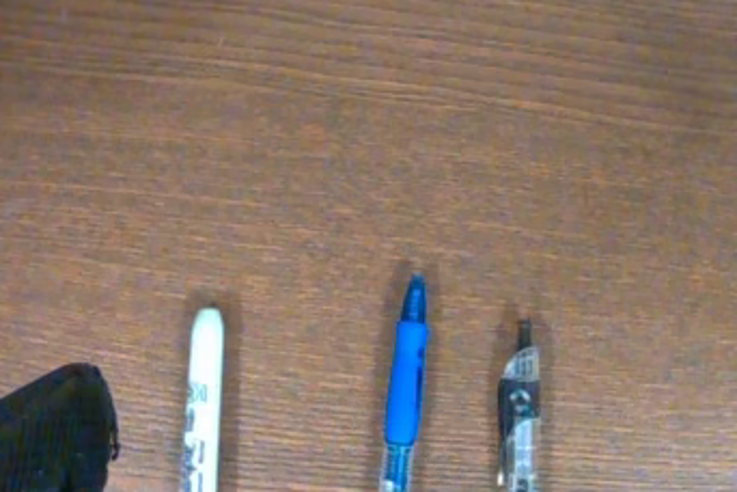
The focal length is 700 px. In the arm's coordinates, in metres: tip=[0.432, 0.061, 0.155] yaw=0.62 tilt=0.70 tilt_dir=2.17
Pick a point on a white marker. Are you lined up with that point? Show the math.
White marker: pixel (210, 335)
Where the gripper would land, going straight down: (450, 357)
Error right in the picture ≈ -0.084 m
Error up in the picture ≈ 0.007 m
Picture right, in the arm's axes = (cos(yaw), sin(yaw)) = (cos(0.62), sin(0.62)) = (0.814, 0.581)
Picture up, in the arm's axes = (-sin(yaw), cos(yaw)) = (-0.581, 0.814)
Move = error right * picture right + error up * picture up = -0.084 * (0.814, 0.581) + 0.007 * (-0.581, 0.814) = (-0.072, -0.043) m
Target = tip + move = (0.432, 0.061) + (-0.072, -0.043) = (0.360, 0.018) m
Length of the move = sqrt((-0.072)^2 + (-0.043)^2) = 0.084 m
Lined up (within 0.02 m)? 0.084 >= 0.02, so no
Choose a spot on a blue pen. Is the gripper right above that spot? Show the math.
Blue pen: pixel (410, 333)
Where the gripper would land, going straight down: (450, 357)
Error right in the picture ≈ -0.015 m
Error up in the picture ≈ 0.008 m
Picture right, in the arm's axes = (cos(yaw), sin(yaw)) = (cos(0.62), sin(0.62)) = (0.814, 0.581)
Picture up, in the arm's axes = (-sin(yaw), cos(yaw)) = (-0.581, 0.814)
Move = error right * picture right + error up * picture up = -0.015 * (0.814, 0.581) + 0.008 * (-0.581, 0.814) = (-0.017, -0.002) m
Target = tip + move = (0.432, 0.061) + (-0.017, -0.002) = (0.415, 0.059) m
Length of the move = sqrt((-0.017)^2 + (-0.002)^2) = 0.017 m
Lined up (within 0.02 m)? 0.017 < 0.02, so yes
